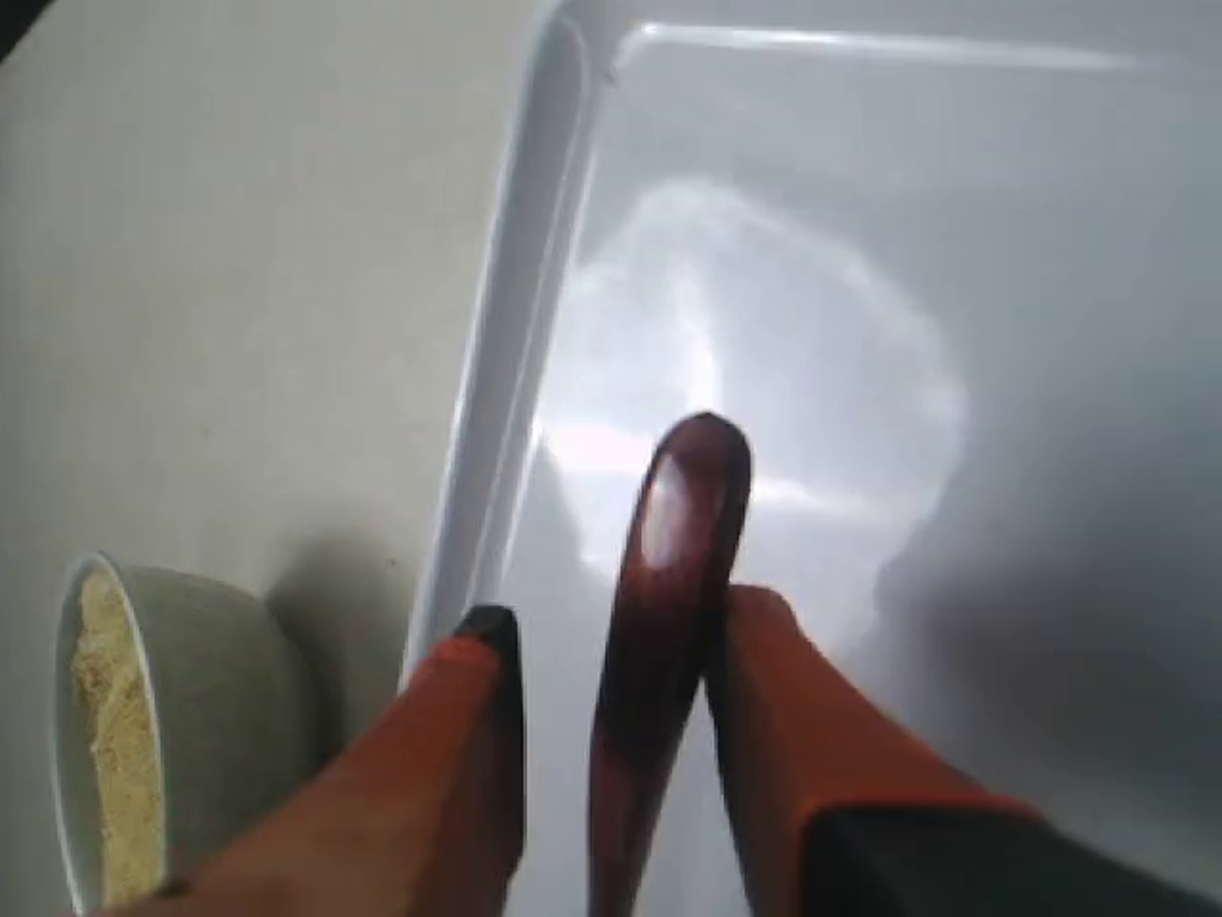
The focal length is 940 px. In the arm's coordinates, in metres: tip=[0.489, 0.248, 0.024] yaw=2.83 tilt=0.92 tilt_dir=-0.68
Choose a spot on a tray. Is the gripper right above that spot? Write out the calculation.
Tray: pixel (905, 237)
Where the gripper would land: (799, 633)
Error right in the image ≈ 0.015 m
Error up in the image ≈ 0.058 m
Image right, in the arm's axes = (cos(yaw), sin(yaw)) = (cos(2.83), sin(2.83)) = (-0.952, 0.307)
Image up, in the arm's axes = (-sin(yaw), cos(yaw)) = (-0.307, -0.952)
Move = error right × image right + error up × image up = 0.015 × (-0.952, 0.307) + 0.058 × (-0.307, -0.952) = (-0.032, -0.051) m
Goal = tip + move = (0.489, 0.248) + (-0.032, -0.051) = (0.457, 0.197) m
Length of the move = √((-0.032)² + (-0.051)²) = 0.060 m
Lined up (within 0.02 m)? 0.060 ≥ 0.02, so no
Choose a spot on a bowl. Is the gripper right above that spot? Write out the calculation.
Bowl: pixel (226, 679)
Where the gripper would land: (799, 633)
Error right in the image ≈ -0.168 m
Error up in the image ≈ -0.047 m
Image right, in the arm's axes = (cos(yaw), sin(yaw)) = (cos(2.83), sin(2.83)) = (-0.952, 0.307)
Image up, in the arm's axes = (-sin(yaw), cos(yaw)) = (-0.307, -0.952)
Move = error right × image right + error up × image up = -0.168 × (-0.952, 0.307) + (-0.047) × (-0.307, -0.952) = (0.174, -0.007) m
Goal = tip + move = (0.489, 0.248) + (0.174, -0.007) = (0.663, 0.241) m
Length of the move = √(0.174² + (-0.007)²) = 0.174 m
Lined up (within 0.02 m)? 0.174 ≥ 0.02, so no
